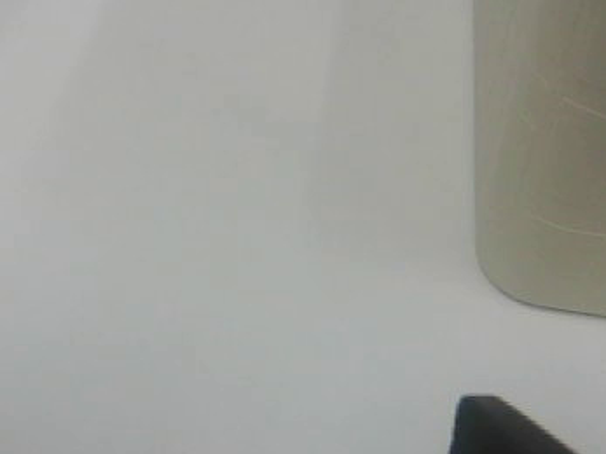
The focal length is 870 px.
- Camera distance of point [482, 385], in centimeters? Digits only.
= 40.8
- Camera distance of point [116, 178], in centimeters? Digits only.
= 47.5
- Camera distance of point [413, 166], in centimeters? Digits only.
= 50.2
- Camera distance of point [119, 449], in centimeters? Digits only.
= 36.7
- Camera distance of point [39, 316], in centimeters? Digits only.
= 41.0
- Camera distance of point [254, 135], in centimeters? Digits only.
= 51.0
